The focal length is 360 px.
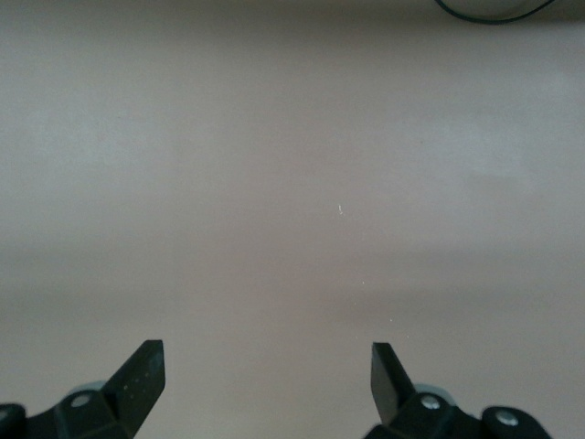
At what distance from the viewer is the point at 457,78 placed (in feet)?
1.810

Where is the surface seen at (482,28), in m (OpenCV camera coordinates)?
(0.292, -0.300, 0.547)

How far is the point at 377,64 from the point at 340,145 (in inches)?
5.38

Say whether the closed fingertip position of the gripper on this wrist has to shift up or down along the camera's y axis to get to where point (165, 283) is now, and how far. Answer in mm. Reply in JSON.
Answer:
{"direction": "down", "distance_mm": 40}

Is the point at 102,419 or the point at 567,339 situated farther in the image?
the point at 567,339

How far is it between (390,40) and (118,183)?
0.472 m

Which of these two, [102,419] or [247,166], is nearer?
[102,419]

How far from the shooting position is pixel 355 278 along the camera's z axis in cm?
57.0

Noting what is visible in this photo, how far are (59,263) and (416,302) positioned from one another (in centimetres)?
56.9

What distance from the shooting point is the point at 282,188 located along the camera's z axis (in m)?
0.553

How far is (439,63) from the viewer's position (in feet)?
1.798

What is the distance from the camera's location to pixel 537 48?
21.80 inches

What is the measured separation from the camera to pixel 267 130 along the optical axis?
21.41 inches

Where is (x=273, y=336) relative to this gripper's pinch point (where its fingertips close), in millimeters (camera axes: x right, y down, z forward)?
(-23, 126, 407)

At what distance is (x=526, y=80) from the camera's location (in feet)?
1.829

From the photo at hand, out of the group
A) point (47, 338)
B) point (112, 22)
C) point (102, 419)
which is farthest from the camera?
point (47, 338)

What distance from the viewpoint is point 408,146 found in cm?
55.7

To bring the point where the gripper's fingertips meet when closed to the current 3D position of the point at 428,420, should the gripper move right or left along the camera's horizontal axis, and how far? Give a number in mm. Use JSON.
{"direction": "right", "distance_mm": 47}

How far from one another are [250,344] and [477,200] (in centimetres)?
43.4

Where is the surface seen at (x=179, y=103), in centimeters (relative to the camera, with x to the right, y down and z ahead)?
(-17.4, -17.7, 53.3)

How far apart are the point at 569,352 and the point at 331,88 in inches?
23.50

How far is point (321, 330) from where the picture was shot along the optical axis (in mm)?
574

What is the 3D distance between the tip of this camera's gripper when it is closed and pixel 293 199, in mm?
402

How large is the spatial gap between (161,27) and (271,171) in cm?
26.7

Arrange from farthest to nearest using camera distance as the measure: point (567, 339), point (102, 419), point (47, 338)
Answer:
point (567, 339) → point (47, 338) → point (102, 419)

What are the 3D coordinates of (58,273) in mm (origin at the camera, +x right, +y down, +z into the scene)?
(-368, 82, 545)

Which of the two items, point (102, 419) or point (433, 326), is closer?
point (102, 419)
